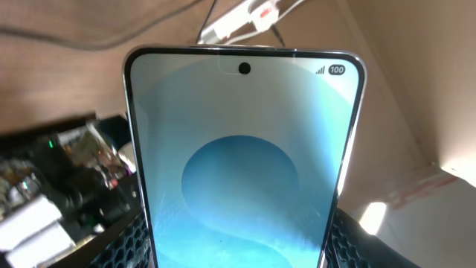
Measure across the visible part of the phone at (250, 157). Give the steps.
Real span ≈ 6.8 cm
Edges: (136, 157), (349, 157)
Span in pixels = 349 − 136 = 213 px
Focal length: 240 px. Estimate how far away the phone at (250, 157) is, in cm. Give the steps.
Distance from the camera = focal length × real span / span in pixels = 240 × 6.8 / 213 = 7.7 cm
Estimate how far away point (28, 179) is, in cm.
40.1
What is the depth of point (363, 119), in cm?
85.8
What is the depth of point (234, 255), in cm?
9.0
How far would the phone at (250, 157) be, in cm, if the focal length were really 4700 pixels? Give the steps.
Distance from the camera = focal length × real span / span in pixels = 4700 × 6.8 / 213 = 150.0 cm
